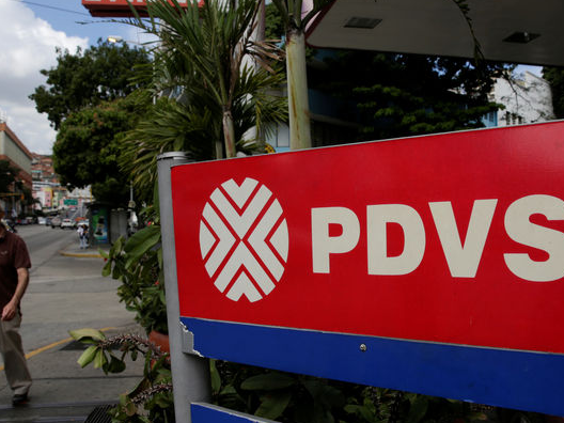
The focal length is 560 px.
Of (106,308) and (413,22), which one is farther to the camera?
(106,308)

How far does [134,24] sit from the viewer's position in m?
3.43

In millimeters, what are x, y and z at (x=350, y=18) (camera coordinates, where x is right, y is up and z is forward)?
(797, 2225, 6446)

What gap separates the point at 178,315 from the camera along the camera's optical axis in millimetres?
1719

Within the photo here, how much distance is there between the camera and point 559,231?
105 centimetres

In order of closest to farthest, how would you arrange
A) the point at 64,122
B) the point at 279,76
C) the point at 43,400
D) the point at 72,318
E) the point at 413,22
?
1. the point at 279,76
2. the point at 43,400
3. the point at 413,22
4. the point at 72,318
5. the point at 64,122

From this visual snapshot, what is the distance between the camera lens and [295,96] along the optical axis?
2180mm

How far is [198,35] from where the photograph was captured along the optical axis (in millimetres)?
3066

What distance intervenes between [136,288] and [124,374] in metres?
2.41

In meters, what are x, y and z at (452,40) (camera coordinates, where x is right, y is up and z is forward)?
(2.29, 2.30, 7.45)

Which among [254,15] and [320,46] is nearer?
[254,15]

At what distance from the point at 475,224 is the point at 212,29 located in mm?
2232

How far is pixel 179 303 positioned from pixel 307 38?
19.7 ft

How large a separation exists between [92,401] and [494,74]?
1166 centimetres

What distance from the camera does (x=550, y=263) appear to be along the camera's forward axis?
1.06 metres

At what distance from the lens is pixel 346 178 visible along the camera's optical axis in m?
1.33

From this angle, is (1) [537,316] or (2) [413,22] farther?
(2) [413,22]

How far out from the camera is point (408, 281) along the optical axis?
1.23 meters

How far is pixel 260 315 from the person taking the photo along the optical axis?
150 centimetres

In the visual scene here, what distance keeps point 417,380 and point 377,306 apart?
182mm

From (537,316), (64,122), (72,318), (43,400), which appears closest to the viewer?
(537,316)

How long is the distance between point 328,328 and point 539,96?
33470mm

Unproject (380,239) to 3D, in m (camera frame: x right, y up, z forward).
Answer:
(0.23, -0.06, 1.27)
